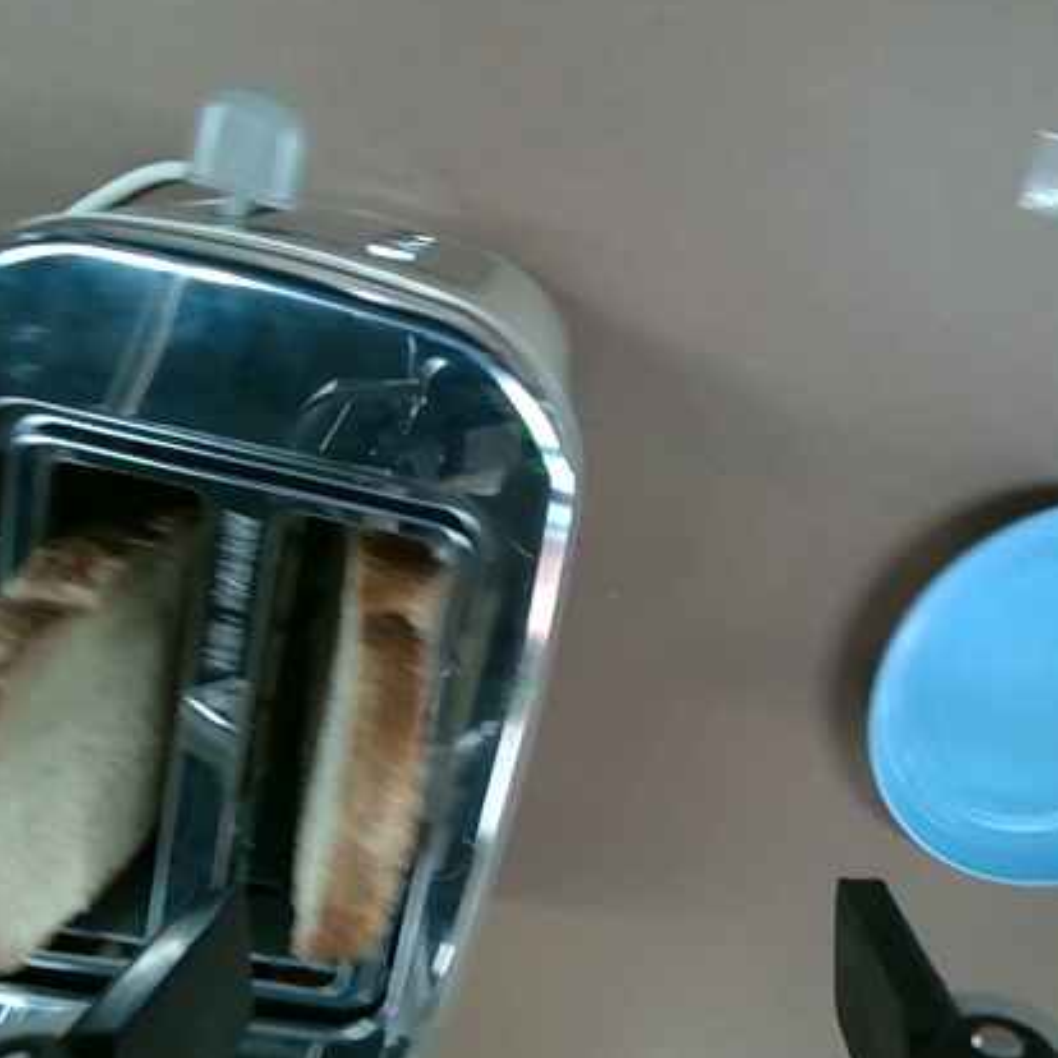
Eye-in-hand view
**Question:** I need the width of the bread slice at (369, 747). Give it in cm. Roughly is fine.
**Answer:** ~3 cm

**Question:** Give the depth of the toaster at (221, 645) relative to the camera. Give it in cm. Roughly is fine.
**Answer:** ~24 cm

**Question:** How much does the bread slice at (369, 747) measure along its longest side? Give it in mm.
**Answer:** ~97 mm

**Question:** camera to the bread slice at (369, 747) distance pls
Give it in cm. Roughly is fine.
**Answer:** ~22 cm

